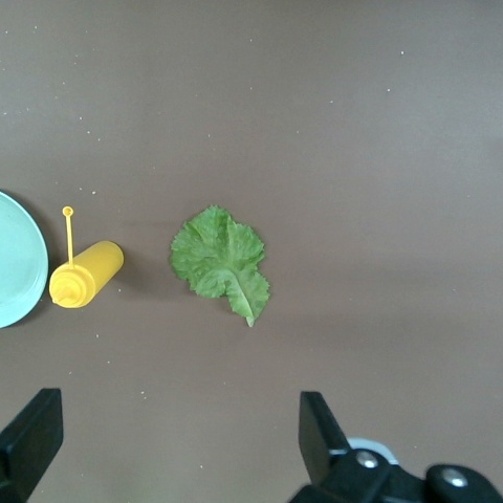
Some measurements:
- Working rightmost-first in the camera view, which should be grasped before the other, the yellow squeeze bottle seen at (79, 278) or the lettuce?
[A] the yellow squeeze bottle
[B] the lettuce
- B
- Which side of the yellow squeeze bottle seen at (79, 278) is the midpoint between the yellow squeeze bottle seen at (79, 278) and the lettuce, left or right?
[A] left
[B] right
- B
